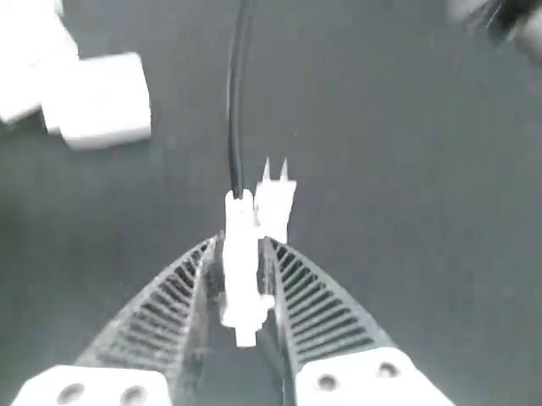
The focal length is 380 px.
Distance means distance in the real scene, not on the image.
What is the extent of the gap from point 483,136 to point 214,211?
235mm

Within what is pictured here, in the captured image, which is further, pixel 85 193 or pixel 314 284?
pixel 85 193

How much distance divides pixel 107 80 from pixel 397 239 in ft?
0.693

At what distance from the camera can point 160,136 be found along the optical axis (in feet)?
0.793

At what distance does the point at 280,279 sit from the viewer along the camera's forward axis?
4.28 inches

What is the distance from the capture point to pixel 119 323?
0.089m

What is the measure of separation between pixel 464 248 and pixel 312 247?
0.119 meters

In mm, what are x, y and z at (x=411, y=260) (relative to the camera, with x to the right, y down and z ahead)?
(100, 44, 266)

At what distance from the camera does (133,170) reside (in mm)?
231

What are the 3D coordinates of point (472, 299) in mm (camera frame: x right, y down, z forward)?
(144, 71, 270)

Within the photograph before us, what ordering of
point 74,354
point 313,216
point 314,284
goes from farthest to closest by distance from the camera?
1. point 313,216
2. point 74,354
3. point 314,284

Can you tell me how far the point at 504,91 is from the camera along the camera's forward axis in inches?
13.45

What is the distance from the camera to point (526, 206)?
310 millimetres

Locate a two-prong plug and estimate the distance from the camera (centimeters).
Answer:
(275,204), 24.6 centimeters

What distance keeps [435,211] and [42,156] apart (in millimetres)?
261

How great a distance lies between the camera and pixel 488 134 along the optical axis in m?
0.321

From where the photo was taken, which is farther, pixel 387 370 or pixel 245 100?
pixel 245 100

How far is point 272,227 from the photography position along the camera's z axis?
0.787ft
